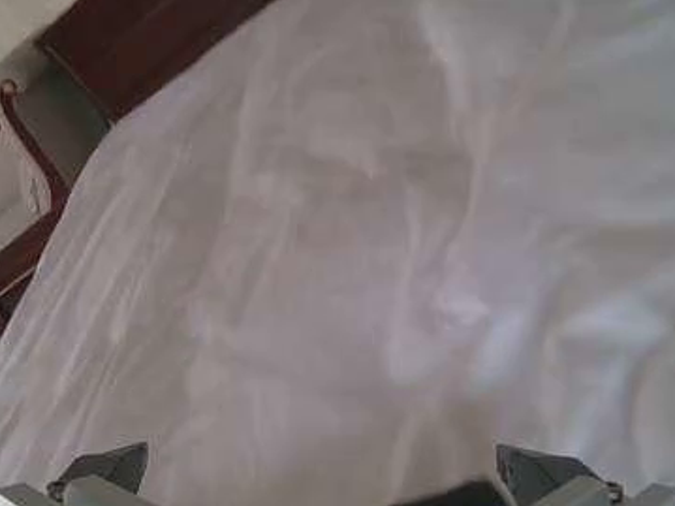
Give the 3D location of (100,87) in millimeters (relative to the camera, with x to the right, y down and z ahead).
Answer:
(-992, -690, 3044)

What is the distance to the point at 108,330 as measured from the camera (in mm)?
740

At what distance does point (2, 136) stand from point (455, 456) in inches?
140.85

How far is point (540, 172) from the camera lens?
474 millimetres

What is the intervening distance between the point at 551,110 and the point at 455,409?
0.23m

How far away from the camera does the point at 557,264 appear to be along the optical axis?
414mm

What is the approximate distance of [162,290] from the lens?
723 millimetres

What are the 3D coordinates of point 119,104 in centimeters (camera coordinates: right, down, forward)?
(-92.1, -62.4, 307.3)

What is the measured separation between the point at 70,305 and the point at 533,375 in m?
0.68

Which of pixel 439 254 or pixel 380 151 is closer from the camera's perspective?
pixel 439 254

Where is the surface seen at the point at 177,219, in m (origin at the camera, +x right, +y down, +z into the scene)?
(-0.186, -0.039, 0.848)

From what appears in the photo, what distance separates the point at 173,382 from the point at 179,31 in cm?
261.1

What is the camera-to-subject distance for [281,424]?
1.537 feet

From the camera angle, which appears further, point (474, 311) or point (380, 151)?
point (380, 151)

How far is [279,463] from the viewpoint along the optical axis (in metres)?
0.45

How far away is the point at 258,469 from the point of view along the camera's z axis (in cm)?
45.2

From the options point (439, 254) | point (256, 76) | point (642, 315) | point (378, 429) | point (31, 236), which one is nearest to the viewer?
point (642, 315)

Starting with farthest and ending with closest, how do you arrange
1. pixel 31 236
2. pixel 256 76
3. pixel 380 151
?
pixel 31 236 > pixel 256 76 > pixel 380 151

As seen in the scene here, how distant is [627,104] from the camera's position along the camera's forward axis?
1.529 feet

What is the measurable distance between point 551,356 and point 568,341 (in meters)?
0.01

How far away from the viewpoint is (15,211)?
3.38 m

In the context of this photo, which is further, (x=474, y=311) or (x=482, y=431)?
(x=474, y=311)

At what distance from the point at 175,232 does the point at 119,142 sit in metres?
0.71
